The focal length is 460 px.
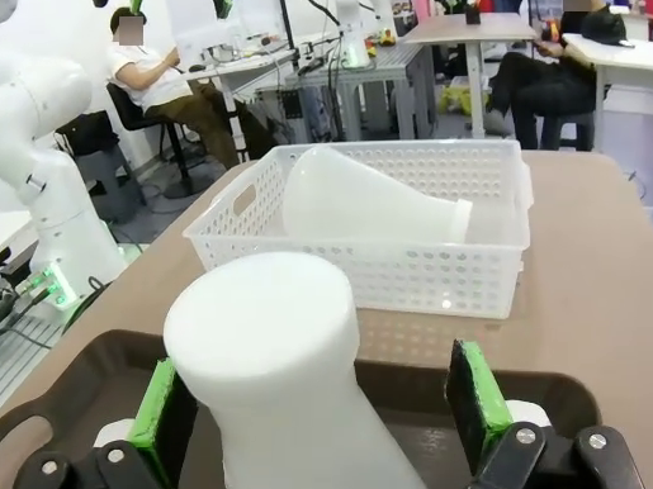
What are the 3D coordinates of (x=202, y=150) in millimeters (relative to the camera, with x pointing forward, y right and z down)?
(3635, -1018, -781)

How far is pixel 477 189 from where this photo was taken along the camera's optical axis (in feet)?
1.593

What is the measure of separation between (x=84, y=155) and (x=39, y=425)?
2.707m

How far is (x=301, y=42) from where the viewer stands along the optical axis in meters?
2.597

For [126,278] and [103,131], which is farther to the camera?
[103,131]

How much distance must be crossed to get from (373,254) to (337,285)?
22.4 centimetres

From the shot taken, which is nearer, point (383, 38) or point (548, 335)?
point (548, 335)

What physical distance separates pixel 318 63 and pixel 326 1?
0.470m

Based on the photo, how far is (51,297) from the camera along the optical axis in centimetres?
69.7

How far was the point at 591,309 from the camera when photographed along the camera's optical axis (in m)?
0.324

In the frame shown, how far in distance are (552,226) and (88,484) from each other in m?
0.459

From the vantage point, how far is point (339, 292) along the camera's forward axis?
114 mm

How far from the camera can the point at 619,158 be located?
8.037 feet

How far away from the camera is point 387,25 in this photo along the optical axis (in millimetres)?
2612

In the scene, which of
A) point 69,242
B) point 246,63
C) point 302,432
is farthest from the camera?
point 246,63

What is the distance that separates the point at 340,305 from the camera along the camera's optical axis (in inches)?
4.30

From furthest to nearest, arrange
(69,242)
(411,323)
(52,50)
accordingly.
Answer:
(52,50) → (69,242) → (411,323)

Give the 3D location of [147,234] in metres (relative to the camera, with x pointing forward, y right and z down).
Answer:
(2.644, -1.083, -0.061)

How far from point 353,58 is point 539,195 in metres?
1.792

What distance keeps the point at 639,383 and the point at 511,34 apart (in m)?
1.908

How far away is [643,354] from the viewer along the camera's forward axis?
0.273m

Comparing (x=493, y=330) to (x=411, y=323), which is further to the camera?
(x=411, y=323)

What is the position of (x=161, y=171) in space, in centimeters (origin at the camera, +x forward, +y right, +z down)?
(362.5, -136.7, -61.3)
